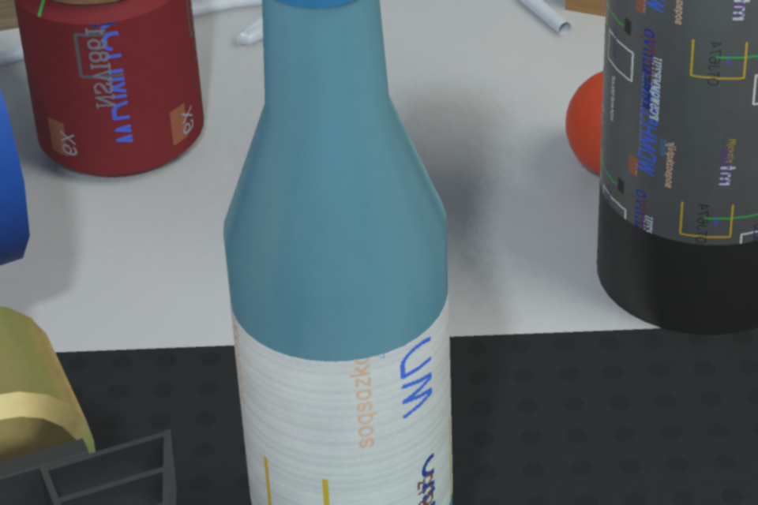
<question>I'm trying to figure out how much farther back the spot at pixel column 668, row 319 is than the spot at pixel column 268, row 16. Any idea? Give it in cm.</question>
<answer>Approx. 22 centimetres.</answer>
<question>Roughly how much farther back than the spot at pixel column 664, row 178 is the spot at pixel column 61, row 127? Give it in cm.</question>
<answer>Approx. 11 centimetres.</answer>
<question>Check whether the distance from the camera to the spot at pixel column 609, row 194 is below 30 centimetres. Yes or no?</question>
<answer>No.</answer>
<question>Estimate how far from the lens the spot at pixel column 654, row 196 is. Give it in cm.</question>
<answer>Approx. 69 centimetres.</answer>
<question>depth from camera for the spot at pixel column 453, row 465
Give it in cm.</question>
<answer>Approx. 67 centimetres.</answer>
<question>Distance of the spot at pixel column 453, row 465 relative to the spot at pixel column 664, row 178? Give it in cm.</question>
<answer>Approx. 12 centimetres.</answer>
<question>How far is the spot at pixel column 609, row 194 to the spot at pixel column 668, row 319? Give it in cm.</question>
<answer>Approx. 5 centimetres.</answer>
